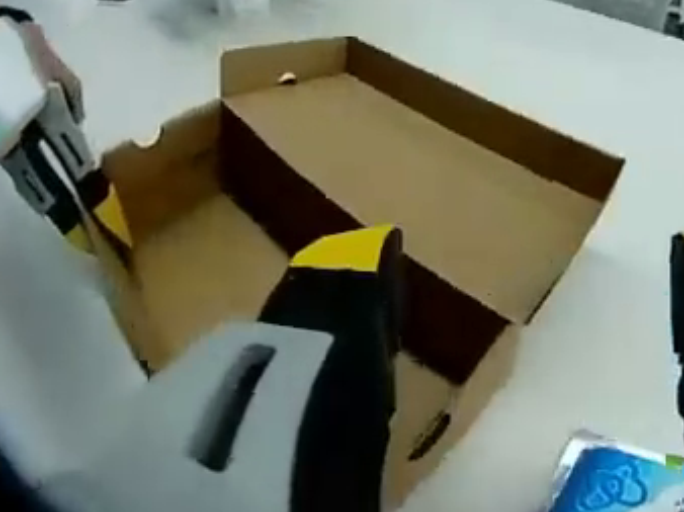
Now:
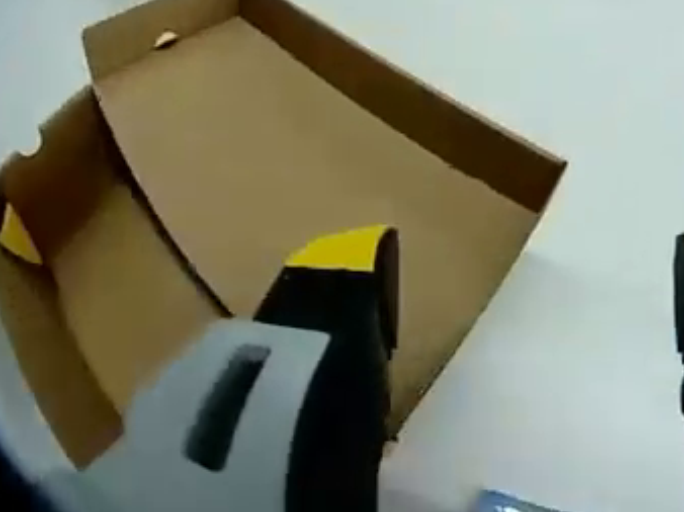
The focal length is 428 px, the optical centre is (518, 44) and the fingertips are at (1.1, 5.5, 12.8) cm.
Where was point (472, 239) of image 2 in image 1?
[545, 227]
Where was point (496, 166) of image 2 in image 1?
[566, 167]
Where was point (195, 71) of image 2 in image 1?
[319, 105]
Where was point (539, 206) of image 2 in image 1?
[603, 196]
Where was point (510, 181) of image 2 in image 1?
[578, 177]
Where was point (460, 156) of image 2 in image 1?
[538, 163]
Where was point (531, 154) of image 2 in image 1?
[596, 154]
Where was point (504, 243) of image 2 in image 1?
[574, 227]
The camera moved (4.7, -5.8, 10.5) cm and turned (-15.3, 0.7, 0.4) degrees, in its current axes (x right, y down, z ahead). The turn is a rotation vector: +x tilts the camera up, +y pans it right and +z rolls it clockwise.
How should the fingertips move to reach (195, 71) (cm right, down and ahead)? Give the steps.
Match in image 1: (319, 105)
Lens distortion: too large to triangulate
Depth ≈ 23.6 cm
Right of the camera ≈ -22.7 cm
Down from the camera ≈ 1.9 cm
Offset = (right, down, depth) - fingertips = (-22.7, 1.9, 23.6) - (1.1, 5.5, 12.8) = (-23.8, -3.6, 10.8) cm
If I closed now, would that point be between the fingertips? no
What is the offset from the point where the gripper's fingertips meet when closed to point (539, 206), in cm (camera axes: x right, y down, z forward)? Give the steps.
Match in image 1: (603, 196)
Lens distortion: small
With the camera's turn undone = (603, 196) rotated by (15.3, -0.7, -0.4) degrees = (594, 75)
Parallax in y = 75 - 206 = -131 px
Pixels from centre = 75 - 44 = 31 px
Depth = (focal length · move down - pixels from centre · move ahead) / parallax = (428 · (-5.8) - 31 · 10.5) / (-131) = (-2482.4 - 325.5) / (-131) = -2807.9 / (-131) = 21.4 cm
Right of the camera ≈ 1.1 cm
Down from the camera ≈ 8.6 cm
Offset = (right, down, depth) - fingertips = (1.1, 8.6, 21.4) - (1.1, 5.5, 12.8) = (0.0, 3.1, 8.6) cm
If I closed now, would that point be between the fingertips? no
